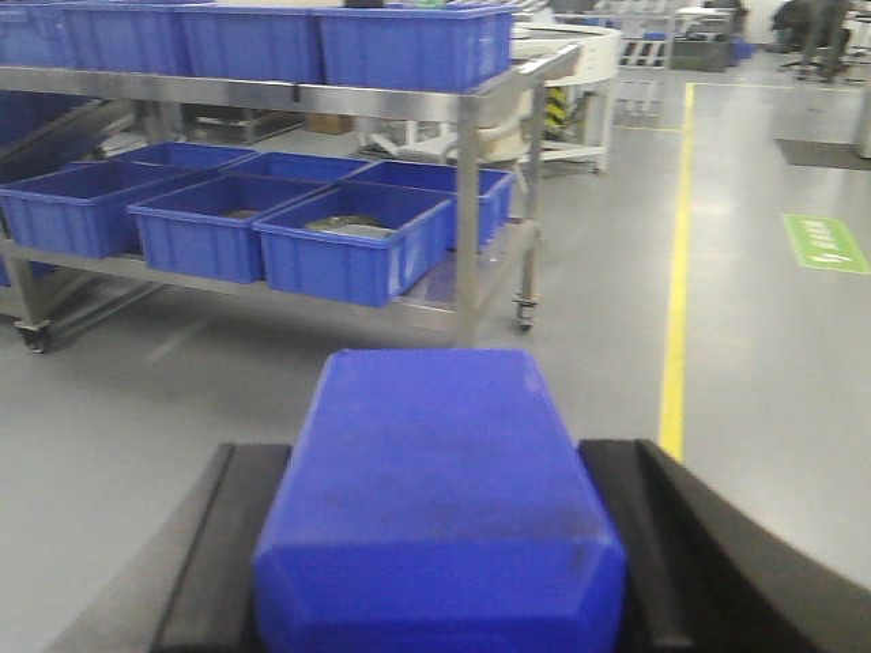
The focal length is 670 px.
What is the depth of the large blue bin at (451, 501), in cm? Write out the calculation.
Real span: about 4.3 cm
Endpoints: (274, 501), (599, 501)
Apparent span = 599 - 274 = 325 px
Depth = focal length * real span / apparent span = 670 * 4.3 / 325 = 8.9 cm
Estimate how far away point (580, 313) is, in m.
2.37
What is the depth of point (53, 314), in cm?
230.5
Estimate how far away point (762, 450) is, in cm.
169.1
